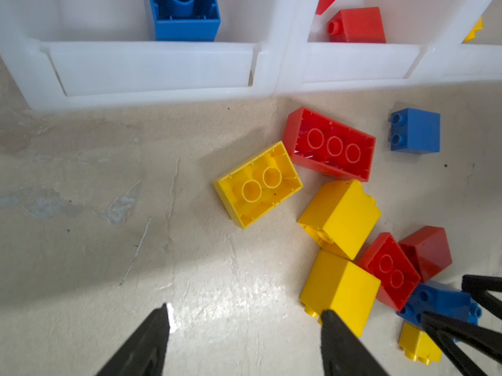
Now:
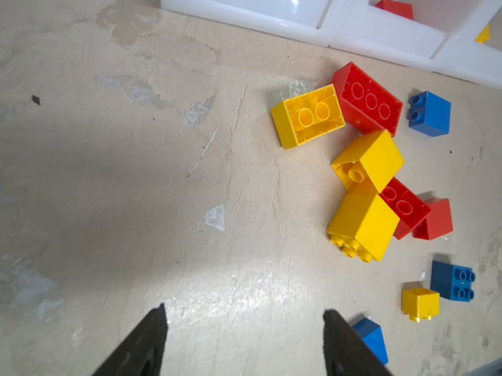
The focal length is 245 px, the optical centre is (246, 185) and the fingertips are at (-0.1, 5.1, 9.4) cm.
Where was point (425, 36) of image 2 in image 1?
[393, 56]
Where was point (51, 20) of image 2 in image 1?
out of view
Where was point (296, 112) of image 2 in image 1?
[238, 188]
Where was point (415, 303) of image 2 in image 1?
[415, 339]
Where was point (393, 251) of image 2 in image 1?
[378, 310]
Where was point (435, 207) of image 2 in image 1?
[427, 241]
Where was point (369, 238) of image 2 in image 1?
[345, 311]
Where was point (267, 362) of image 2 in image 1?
out of view
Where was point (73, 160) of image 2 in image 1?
out of view
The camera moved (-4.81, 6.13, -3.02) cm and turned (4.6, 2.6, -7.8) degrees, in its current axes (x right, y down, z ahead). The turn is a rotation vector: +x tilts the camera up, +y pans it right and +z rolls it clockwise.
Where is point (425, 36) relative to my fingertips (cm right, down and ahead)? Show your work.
In image 1: (393, 56)
Lens distortion: small
Without the rotation = (393, 56) rotated by (-4.6, -2.6, 7.8) degrees = (387, 102)
Parallax in y = 102 - 36 = 66 px
Pixels from centre = 102 - 185 = -83 px
Depth = (focal length * move down - pixels from centre * move ahead) / parallax = (245 * 6.13 - (-83) * (-3.02)) / 66 = (1501.85 - 250.66) / 66 = 1251.19 / 66 = 19.0 cm
Right of the camera ≈ 14.0 cm
Down from the camera ≈ -10.9 cm
From the fingertips = (right, down, depth) - fingertips = (14.0, -10.9, 19.0) - (-0.1, 5.1, 9.4) = (14.1, -16.0, 9.6) cm
Between the fingers? no
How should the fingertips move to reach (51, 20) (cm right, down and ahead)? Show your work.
In image 1: out of view, so can't triangulate
Depth ≈ 14.3 cm
Right of the camera ≈ -11.3 cm
Down from the camera ≈ -9.1 cm
From the fingertips = (right, down, depth) - fingertips = (-11.3, -9.1, 14.3) - (-0.1, 5.1, 9.4) = (-11.2, -14.2, 4.9) cm
Between the fingers? no
